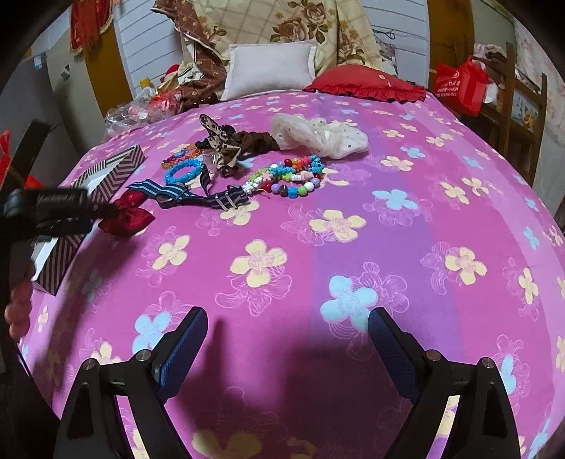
lens-to-pixel (173, 316) distance:
14 centimeters
pixel (311, 326) or pixel (313, 244) farther away:
pixel (313, 244)
closer: pixel (454, 319) or pixel (398, 373):
pixel (398, 373)
estimated 3D distance, pixel (311, 326) to pixel (241, 78):
100 centimeters
